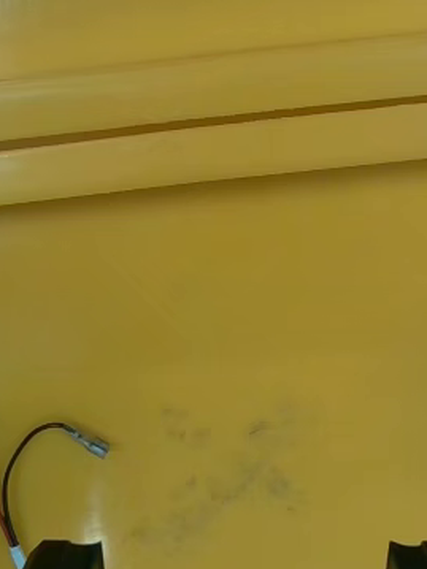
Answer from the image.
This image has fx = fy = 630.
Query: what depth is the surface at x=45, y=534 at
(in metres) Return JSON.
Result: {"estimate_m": 0.293}
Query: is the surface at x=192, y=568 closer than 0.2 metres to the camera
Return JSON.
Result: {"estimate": false}
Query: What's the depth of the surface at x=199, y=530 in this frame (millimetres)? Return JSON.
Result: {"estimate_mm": 286}
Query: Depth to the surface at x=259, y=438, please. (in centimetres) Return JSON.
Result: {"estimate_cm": 27.1}
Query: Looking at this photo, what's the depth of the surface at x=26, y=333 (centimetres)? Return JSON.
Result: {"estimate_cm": 26.3}
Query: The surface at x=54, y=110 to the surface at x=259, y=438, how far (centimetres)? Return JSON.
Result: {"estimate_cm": 16.3}
